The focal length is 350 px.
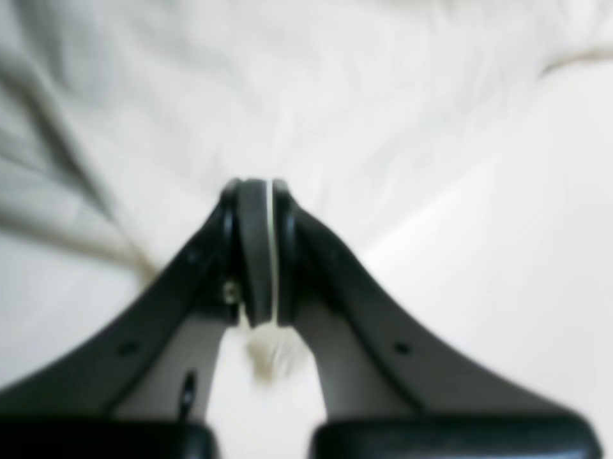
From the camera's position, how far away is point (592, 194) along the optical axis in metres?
0.291

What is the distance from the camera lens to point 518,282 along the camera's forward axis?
26.7cm

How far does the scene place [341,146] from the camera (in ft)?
0.802

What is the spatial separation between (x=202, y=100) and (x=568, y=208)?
0.913 feet

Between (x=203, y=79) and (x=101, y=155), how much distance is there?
3.19 inches

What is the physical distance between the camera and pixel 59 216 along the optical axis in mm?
192

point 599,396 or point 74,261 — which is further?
point 599,396

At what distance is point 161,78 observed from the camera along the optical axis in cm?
21.4

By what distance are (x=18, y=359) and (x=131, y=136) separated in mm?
145

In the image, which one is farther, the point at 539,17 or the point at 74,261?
the point at 539,17

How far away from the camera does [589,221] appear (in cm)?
28.8

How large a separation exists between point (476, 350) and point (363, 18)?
245 millimetres

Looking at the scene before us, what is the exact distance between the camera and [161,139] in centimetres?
21.1

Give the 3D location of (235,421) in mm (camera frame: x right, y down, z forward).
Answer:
(-42, 113, 202)

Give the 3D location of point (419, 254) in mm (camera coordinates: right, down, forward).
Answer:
(77, 17, 251)

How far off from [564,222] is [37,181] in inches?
14.23

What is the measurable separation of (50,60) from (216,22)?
105 mm

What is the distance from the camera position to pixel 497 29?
28.4 centimetres

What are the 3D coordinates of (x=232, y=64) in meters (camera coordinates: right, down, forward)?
(-0.050, -0.110, 0.228)

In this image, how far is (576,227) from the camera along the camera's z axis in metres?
0.284
